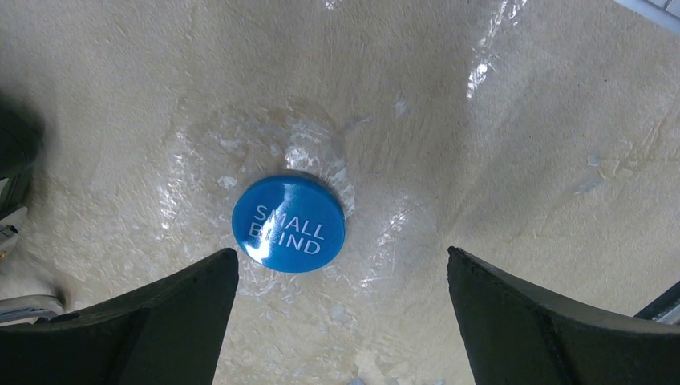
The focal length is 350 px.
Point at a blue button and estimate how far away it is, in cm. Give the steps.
Pixel: (286, 218)
Edge pixels: (232, 224), (344, 224)
Span in the image = 344 - 232 = 112 px
Physical span ≈ 4.9 cm
Depth = focal length * physical span / span in the image = 350 * 4.9 / 112 = 15.3 cm
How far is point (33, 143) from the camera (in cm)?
13.2
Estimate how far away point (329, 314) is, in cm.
18.9
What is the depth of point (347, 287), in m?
0.178
